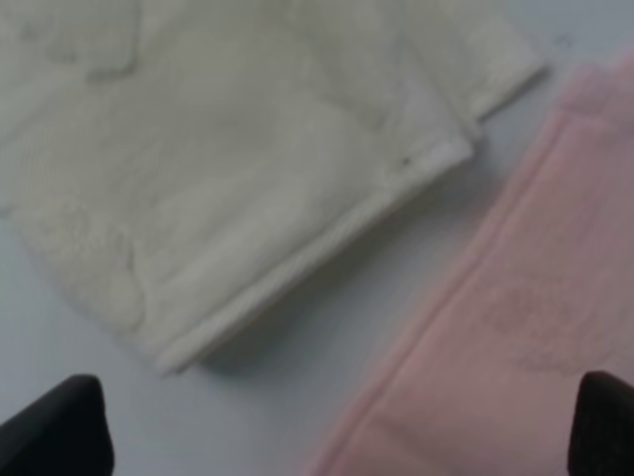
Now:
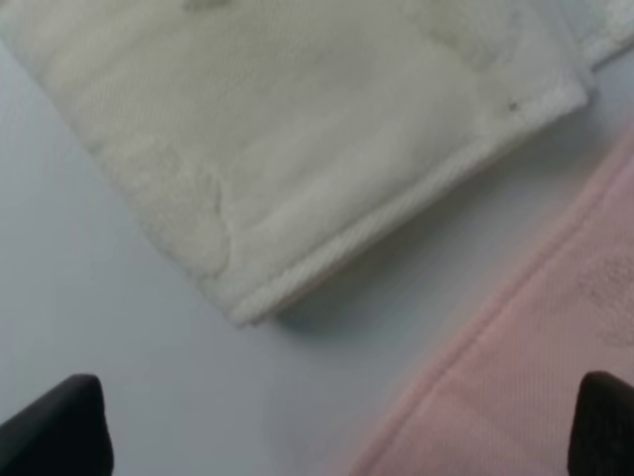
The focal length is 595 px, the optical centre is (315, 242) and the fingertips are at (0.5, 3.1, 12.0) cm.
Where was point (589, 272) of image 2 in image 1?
[493, 304]
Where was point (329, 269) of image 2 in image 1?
[246, 317]
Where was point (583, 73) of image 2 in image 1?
[470, 126]
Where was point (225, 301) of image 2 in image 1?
[146, 353]
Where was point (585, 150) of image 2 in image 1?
[479, 193]
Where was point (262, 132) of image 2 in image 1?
[172, 193]
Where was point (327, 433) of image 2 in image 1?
out of view
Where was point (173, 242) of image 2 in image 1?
[89, 300]
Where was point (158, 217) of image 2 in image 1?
[71, 277]
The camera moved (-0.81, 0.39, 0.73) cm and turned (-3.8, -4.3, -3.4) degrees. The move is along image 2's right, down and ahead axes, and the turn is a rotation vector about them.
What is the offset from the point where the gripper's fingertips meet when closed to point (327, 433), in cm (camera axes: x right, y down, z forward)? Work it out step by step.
In image 1: out of view, so can't triangulate
Depth by eye ≈ 17.3 cm
Right of the camera = (x - centre x) * depth / focal length = (327 - 315) * 17.3 / 595 = 0.3 cm
Down from the camera = (y - centre y) * depth / focal length = (433 - 242) * 17.3 / 595 = 5.6 cm
Offset = (right, down, depth) - fingertips = (0.3, 5.6, 17.3) - (0.5, 3.1, 12.0) = (-0.2, 2.5, 5.3) cm
Between the fingers? no
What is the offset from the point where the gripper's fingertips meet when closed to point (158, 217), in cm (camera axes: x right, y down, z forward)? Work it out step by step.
In image 1: (71, 277)
Lens distortion: too large to triangulate
Depth by eye ≈ 15.9 cm
Right of the camera = (x - centre x) * depth / focal length = (158 - 315) * 15.9 / 595 = -4.2 cm
Down from the camera = (y - centre y) * depth / focal length = (217 - 242) * 15.9 / 595 = -0.7 cm
Offset = (right, down, depth) - fingertips = (-4.2, -0.7, 15.9) - (0.5, 3.1, 12.0) = (-4.7, -3.8, 3.9) cm
Between the fingers? no
